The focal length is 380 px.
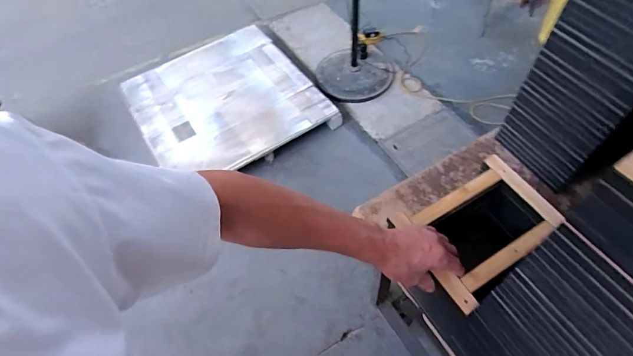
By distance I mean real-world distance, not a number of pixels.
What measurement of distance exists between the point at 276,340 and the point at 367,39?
6.254 ft

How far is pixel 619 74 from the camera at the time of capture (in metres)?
0.605

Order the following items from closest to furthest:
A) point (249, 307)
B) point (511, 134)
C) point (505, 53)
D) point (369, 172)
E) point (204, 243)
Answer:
point (204, 243), point (511, 134), point (249, 307), point (369, 172), point (505, 53)

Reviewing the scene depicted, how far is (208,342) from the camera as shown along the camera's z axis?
134.8cm

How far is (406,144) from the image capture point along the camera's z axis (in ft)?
6.311

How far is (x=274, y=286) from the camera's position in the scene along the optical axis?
57.99 inches

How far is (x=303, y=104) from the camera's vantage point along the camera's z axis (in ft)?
6.734

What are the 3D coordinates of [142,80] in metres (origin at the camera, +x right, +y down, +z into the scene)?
(-1.099, -0.616, 2.391)

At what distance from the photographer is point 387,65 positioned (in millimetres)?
2226

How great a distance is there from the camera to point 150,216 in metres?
0.278

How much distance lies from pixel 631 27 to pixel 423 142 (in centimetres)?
135.0

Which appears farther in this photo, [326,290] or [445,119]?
[445,119]

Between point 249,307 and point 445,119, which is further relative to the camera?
point 445,119

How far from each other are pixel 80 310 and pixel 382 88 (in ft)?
6.874

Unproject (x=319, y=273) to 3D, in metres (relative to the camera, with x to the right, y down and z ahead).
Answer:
(0.013, 0.379, 1.501)

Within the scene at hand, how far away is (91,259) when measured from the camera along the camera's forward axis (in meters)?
0.222

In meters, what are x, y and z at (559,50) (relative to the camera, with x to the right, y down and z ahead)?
(0.423, -0.222, 0.660)

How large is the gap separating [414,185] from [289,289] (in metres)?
0.798

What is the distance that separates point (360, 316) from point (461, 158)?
2.540ft

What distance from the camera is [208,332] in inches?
53.81

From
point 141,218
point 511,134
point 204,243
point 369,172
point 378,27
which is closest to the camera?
point 141,218

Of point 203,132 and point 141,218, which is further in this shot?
point 203,132

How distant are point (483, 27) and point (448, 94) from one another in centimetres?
55.9
